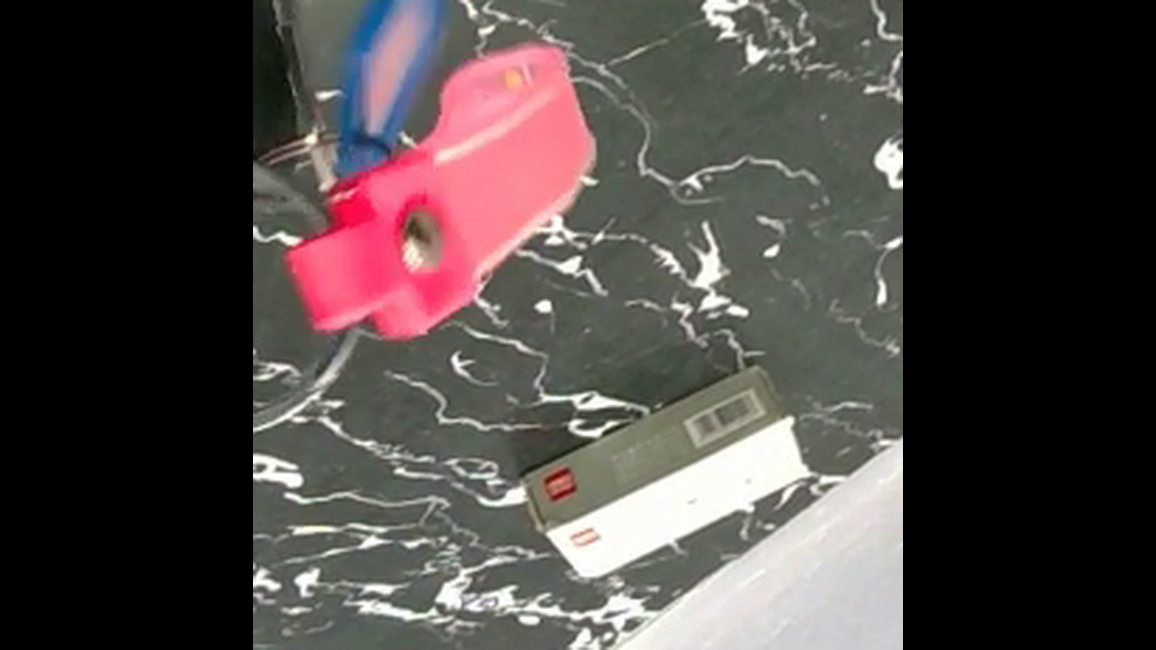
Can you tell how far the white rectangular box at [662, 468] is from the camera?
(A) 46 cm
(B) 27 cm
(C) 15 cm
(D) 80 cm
A
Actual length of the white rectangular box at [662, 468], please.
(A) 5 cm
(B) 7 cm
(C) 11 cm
C
